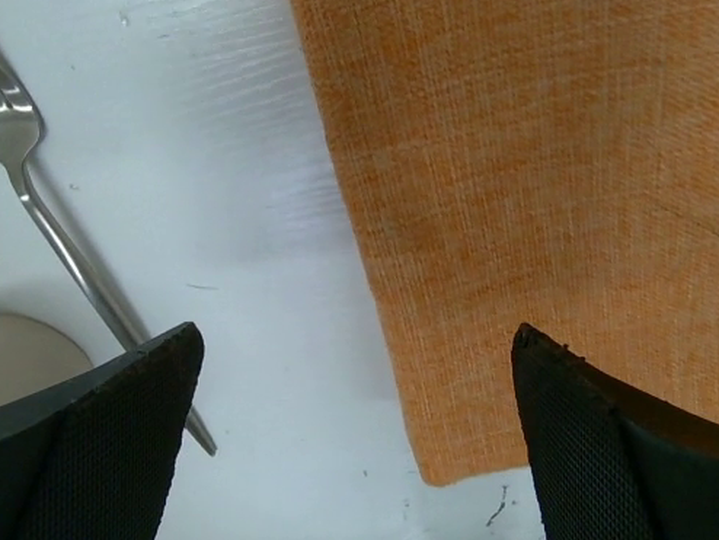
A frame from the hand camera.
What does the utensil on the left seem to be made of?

It seems to be made of shiny metal, probably stainless steel.

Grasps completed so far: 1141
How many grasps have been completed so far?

1141 grasps

For my depth test, please say which of pixel column 421, row 143 and the steel fork at column 24, row 176 is the farther object.

steel fork at column 24, row 176

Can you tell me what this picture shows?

A gripper's two dark fingers are above a scuffed white surface with an orange cloth on the right, and a metal fork and part of a pale rounded object on the left.

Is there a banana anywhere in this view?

No, there isn't.

